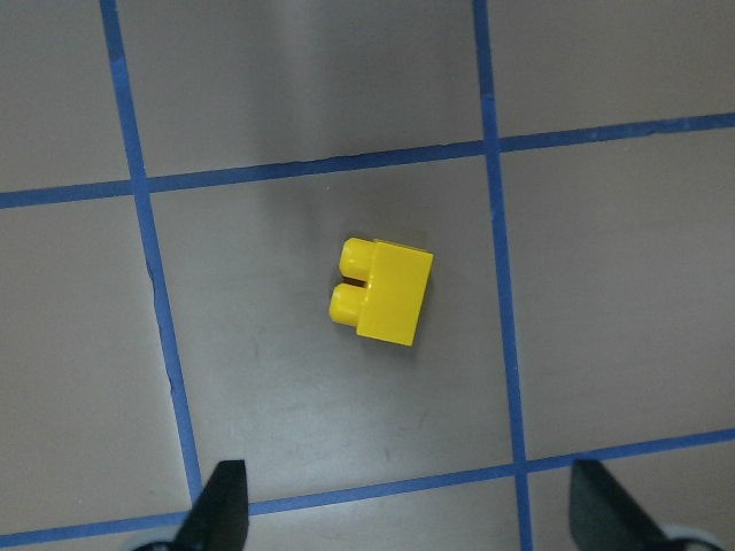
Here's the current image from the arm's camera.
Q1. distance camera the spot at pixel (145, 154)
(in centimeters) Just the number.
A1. 33.3

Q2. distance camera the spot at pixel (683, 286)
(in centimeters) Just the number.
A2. 37.5

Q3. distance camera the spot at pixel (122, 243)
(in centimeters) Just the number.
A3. 34.0

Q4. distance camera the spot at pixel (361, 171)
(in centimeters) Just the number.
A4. 34.4

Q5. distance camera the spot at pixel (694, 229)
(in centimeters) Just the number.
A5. 36.9

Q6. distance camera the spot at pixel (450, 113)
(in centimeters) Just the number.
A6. 34.3

